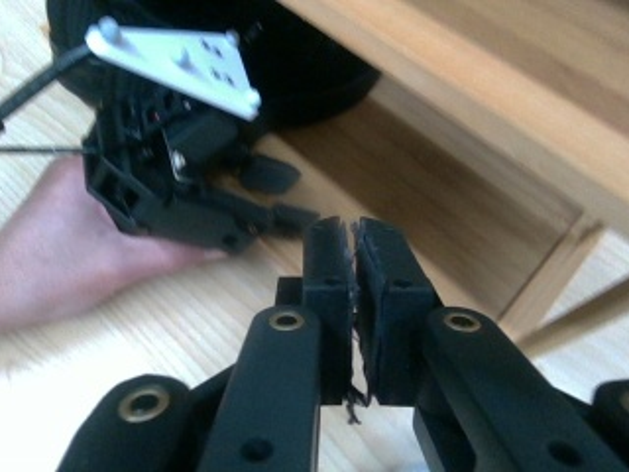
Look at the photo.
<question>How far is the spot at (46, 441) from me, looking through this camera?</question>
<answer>22.4cm</answer>
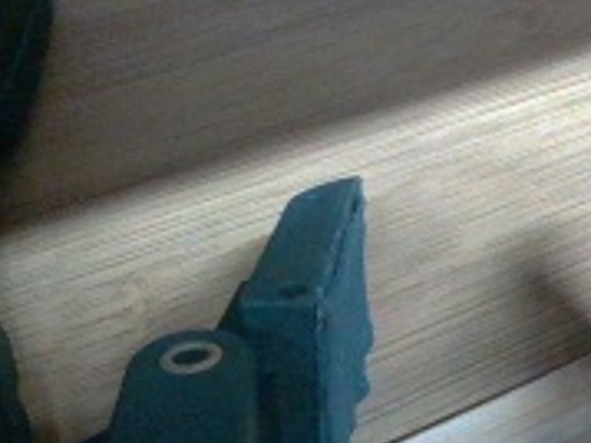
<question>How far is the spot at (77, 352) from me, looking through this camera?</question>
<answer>11.7cm</answer>
